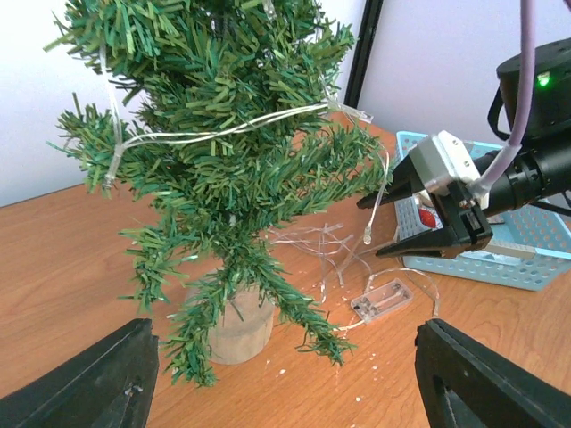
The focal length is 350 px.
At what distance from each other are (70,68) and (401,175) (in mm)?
482

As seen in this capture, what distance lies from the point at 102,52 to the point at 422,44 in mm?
805

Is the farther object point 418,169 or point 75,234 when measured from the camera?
point 75,234

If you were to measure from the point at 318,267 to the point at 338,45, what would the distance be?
337 mm

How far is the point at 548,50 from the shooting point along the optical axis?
0.275 metres

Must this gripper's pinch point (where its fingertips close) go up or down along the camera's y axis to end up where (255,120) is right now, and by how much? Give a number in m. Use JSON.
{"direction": "up", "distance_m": 0.085}

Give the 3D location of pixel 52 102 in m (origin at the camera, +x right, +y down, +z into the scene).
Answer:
(-0.337, -0.164, 0.505)

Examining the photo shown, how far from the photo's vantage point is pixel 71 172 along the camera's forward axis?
1.903 ft

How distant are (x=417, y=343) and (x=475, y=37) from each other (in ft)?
2.669

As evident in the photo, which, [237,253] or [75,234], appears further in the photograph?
[75,234]

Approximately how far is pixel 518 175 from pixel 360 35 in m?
0.695

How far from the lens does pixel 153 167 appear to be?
0.200 meters

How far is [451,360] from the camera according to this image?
0.225ft

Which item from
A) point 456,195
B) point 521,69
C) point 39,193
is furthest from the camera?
point 39,193

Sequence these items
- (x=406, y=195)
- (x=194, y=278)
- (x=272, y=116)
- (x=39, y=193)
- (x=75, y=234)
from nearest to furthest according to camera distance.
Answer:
(x=272, y=116) → (x=406, y=195) → (x=194, y=278) → (x=75, y=234) → (x=39, y=193)

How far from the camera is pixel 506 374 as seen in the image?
0.204 ft

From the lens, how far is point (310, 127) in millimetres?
217

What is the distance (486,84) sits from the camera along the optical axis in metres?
0.714

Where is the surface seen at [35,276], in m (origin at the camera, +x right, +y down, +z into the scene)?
(-0.303, 0.076, 0.422)

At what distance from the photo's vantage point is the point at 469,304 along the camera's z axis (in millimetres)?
456

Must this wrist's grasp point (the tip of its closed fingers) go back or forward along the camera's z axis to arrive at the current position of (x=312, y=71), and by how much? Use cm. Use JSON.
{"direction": "forward", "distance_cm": 8.8}

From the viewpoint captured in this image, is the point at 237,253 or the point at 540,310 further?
the point at 540,310

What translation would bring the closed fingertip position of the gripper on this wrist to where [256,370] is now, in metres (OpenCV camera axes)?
(-0.028, 0.126, 0.265)

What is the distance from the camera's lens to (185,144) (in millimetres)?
182

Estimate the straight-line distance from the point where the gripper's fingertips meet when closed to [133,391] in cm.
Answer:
4.0

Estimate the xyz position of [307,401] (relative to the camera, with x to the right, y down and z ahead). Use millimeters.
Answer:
(24, 183, 341)

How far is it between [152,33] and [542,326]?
53.1cm
